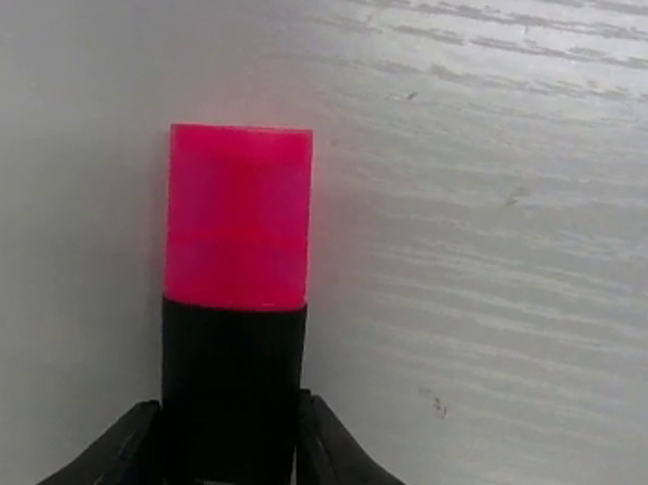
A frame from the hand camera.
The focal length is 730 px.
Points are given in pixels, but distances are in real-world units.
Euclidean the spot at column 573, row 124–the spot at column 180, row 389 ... 88 millimetres
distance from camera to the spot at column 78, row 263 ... 146 millimetres
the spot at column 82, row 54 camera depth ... 142 millimetres
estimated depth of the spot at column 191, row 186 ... 126 millimetres
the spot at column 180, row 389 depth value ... 131 millimetres
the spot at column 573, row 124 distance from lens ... 145 millimetres
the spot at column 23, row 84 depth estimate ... 143 millimetres
